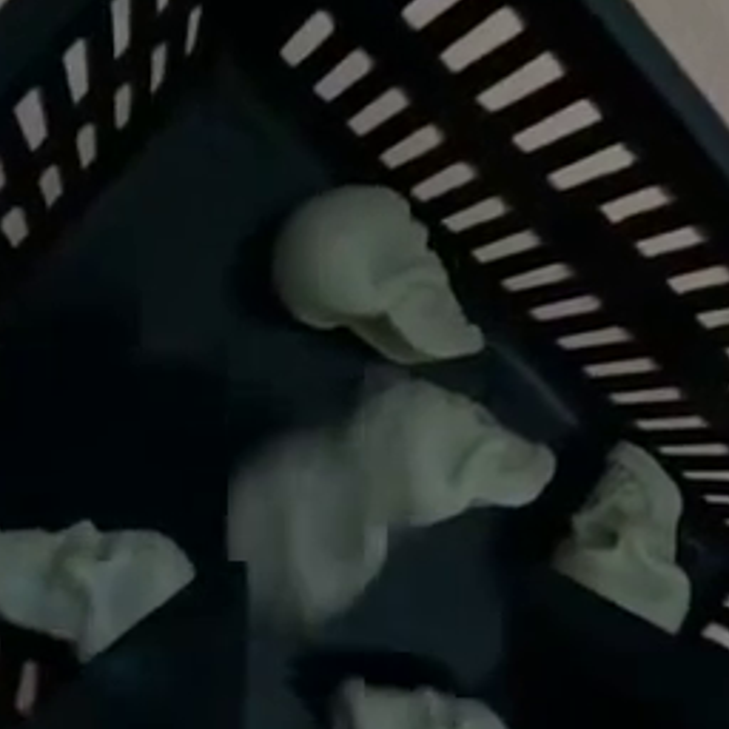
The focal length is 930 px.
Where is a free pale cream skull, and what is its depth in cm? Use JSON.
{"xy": [360, 269], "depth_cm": 13.0}
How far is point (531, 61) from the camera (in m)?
0.107
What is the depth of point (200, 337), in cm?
14.0
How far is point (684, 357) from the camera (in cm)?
13.4
